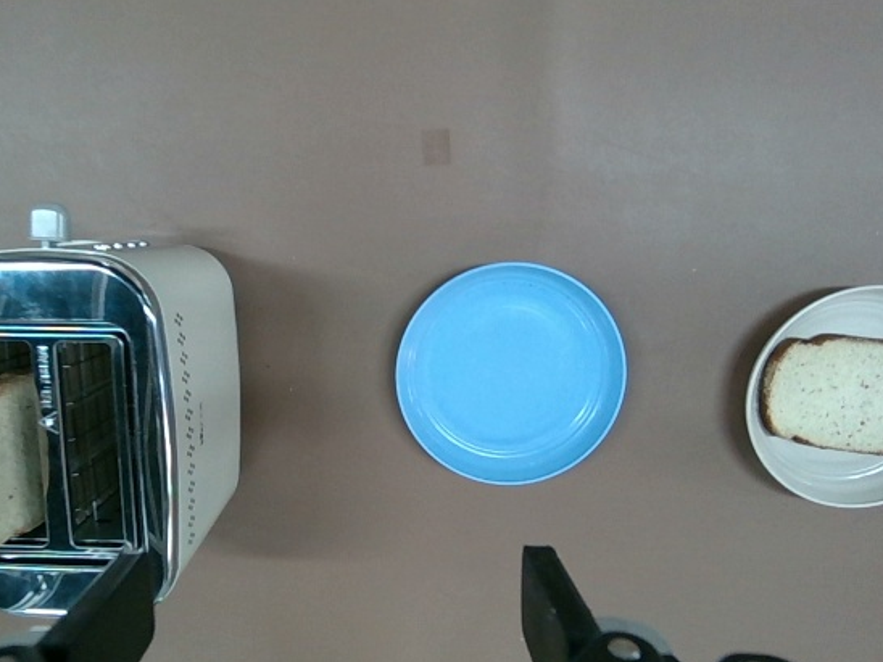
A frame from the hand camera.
Question: Would panning the wrist camera slightly left bring the toaster nearer the image centre?
Answer: yes

Question: Suppose a sheet of paper hides the photo's left half. Would most of the toaster be hidden?
Answer: yes

